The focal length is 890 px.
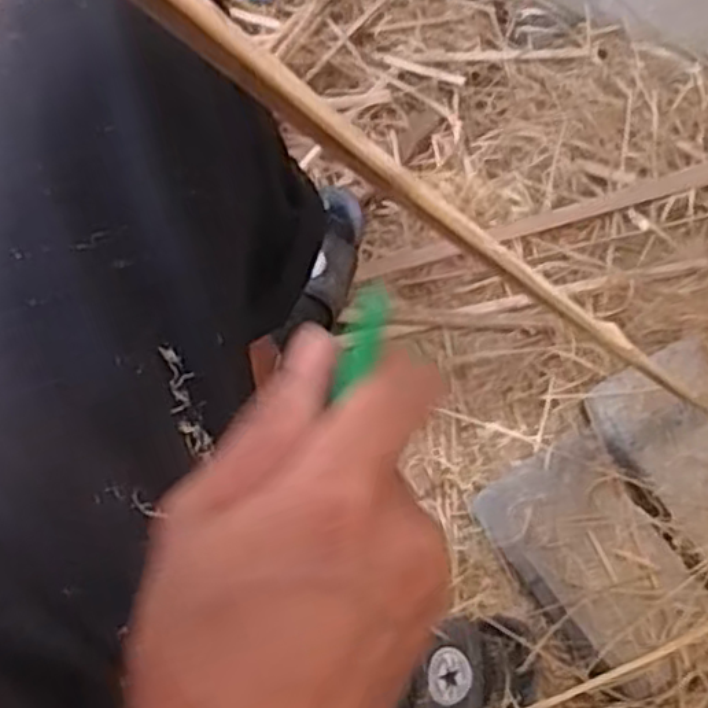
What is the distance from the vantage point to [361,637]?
202 mm

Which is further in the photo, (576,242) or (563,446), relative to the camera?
(576,242)

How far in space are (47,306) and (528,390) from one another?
20.43 inches

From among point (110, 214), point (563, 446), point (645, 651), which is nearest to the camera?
point (110, 214)

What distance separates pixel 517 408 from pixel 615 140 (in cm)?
29.8

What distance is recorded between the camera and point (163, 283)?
0.415 m

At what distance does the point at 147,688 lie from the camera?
198 mm

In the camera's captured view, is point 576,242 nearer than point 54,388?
No

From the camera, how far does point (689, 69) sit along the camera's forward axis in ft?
2.989

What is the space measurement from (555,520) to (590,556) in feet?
0.134

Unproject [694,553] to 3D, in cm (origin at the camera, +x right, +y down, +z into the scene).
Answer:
(28.0, 16.5, 71.6)

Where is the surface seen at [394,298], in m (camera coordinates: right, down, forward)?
(0.039, -0.052, 0.873)

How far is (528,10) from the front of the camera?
96.3cm

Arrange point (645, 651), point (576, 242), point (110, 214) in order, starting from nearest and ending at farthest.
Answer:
1. point (110, 214)
2. point (645, 651)
3. point (576, 242)

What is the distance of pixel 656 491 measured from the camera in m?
0.744

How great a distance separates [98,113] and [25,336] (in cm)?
10.6

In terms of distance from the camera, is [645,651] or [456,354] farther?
[456,354]

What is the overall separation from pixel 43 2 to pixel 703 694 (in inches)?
25.65

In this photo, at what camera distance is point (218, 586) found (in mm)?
200

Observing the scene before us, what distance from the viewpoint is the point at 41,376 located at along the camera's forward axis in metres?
0.414

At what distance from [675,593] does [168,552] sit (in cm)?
58.4

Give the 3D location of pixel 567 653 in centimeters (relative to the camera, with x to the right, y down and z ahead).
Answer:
(17.9, 25.2, 72.3)

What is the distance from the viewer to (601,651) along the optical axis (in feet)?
2.155
